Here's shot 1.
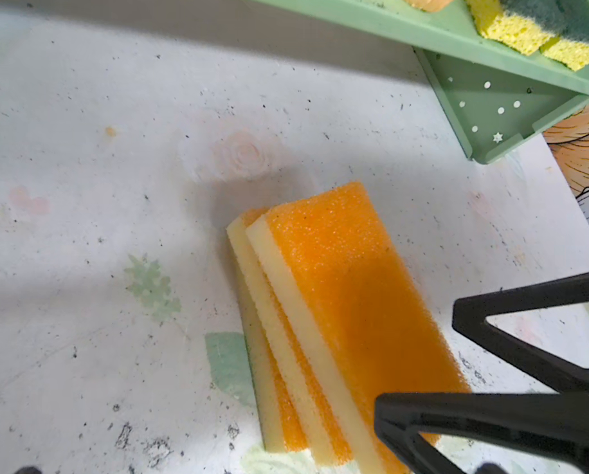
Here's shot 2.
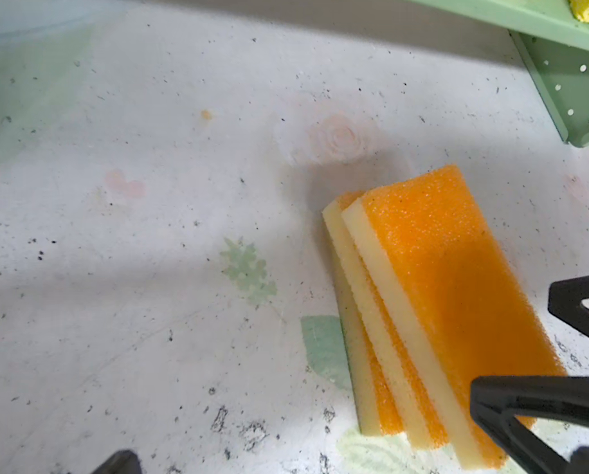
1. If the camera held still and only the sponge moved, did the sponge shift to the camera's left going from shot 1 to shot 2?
no
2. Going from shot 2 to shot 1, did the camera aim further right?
yes
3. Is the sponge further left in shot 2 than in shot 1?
no
